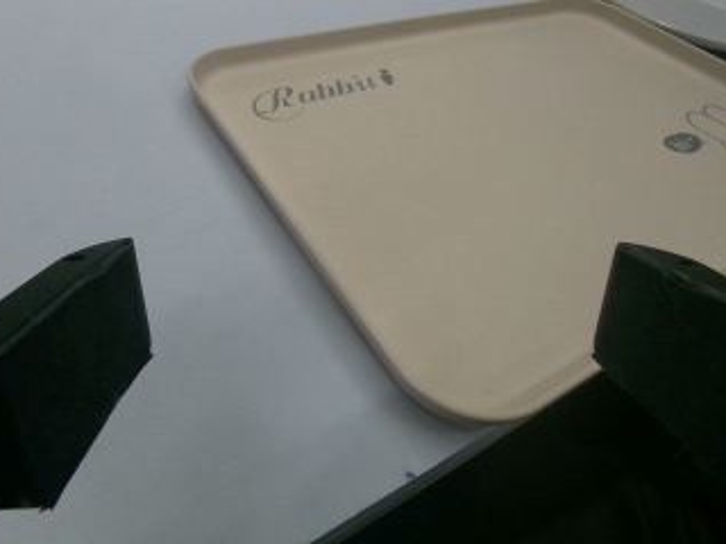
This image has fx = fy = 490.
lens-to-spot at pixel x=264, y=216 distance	23 centimeters.
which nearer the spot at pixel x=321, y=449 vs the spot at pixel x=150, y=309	The spot at pixel x=321, y=449.
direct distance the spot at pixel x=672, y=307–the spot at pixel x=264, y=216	18 centimeters.
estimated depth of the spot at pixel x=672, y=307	8 centimeters.
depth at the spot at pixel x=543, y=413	18 centimeters.
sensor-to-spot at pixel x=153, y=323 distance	18 centimeters.
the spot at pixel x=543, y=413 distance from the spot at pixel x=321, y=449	8 centimeters.
